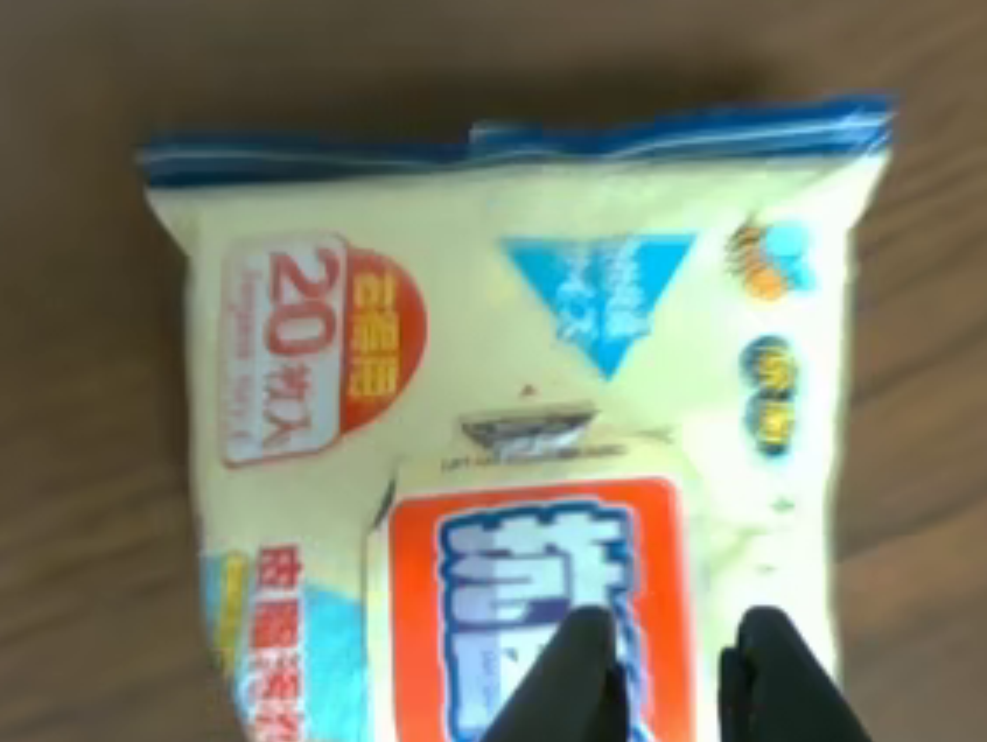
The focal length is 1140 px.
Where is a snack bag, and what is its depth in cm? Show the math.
Position in the image: (519, 320)
Opposite edges: (200, 531), (826, 495)
Apparent size = √((826 − 200)² + (531 − 495)²) = 627 px
Real size ≈ 9.2 cm
Depth = focal length × real size / apparent size = 1140 × 9.2 / 627 = 16.7 cm
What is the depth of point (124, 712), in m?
0.190
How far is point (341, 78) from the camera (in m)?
0.230
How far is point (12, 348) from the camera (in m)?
0.202
